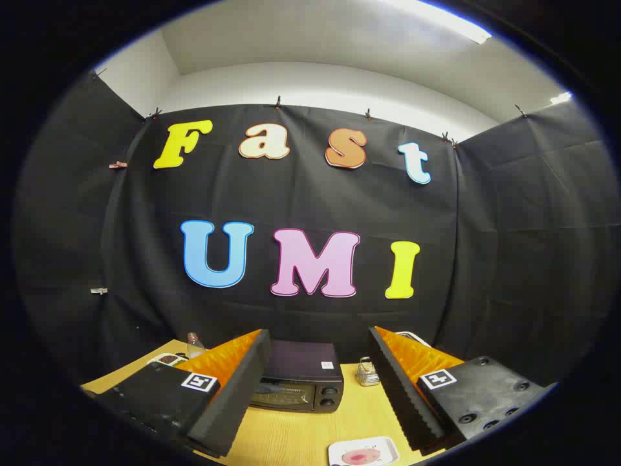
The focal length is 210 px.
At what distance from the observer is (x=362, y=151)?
1.032m

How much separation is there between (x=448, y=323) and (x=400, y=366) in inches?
45.62

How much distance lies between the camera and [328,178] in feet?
3.150

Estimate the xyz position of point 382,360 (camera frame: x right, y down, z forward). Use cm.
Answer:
(4.1, 8.4, 9.6)

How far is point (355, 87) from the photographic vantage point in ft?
4.092

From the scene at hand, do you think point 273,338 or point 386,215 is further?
point 386,215

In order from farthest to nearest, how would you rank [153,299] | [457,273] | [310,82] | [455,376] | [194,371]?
[310,82] > [457,273] > [153,299] > [194,371] > [455,376]

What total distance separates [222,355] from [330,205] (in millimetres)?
874

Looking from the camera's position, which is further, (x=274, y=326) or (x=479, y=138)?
(x=479, y=138)

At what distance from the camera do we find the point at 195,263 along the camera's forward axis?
0.818 metres

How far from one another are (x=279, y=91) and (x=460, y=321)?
77.93 inches

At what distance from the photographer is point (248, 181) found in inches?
36.02

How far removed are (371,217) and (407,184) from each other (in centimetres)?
32.5

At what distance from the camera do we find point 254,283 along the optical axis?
82.9cm

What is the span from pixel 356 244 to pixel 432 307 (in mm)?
557

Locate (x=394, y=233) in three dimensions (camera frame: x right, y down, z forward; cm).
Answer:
(39.1, 0.3, 93.2)

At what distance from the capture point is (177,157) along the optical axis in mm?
902

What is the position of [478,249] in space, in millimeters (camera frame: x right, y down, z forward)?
(887, 90, 864)

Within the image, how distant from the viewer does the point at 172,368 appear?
2.46 inches

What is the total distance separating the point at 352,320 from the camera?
32.73 inches

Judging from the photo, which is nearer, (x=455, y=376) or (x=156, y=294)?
(x=455, y=376)

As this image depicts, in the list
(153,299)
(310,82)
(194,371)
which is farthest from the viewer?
(310,82)

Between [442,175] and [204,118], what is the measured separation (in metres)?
1.475
